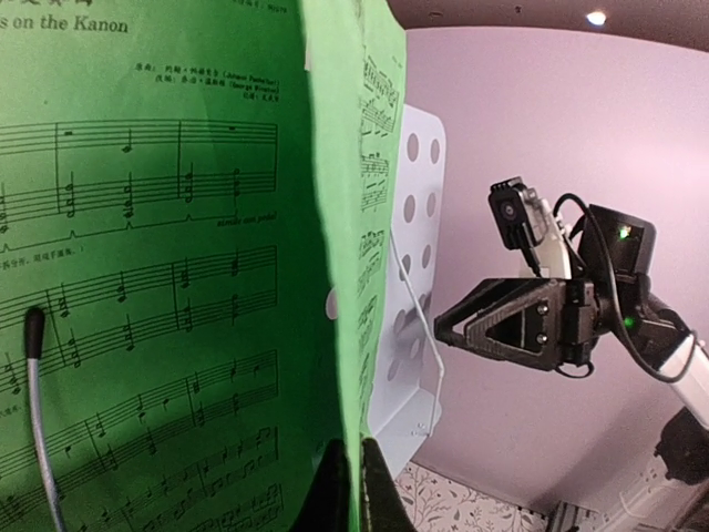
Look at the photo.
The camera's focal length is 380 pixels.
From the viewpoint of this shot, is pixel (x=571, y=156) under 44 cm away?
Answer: nope
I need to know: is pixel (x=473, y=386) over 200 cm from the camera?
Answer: nope
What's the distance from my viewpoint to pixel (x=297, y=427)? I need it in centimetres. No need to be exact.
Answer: 17
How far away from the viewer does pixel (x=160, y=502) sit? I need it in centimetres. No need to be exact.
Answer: 12
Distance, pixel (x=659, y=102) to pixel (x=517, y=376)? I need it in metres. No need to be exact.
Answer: 0.57
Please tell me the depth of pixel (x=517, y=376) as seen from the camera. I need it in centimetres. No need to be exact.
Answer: 67
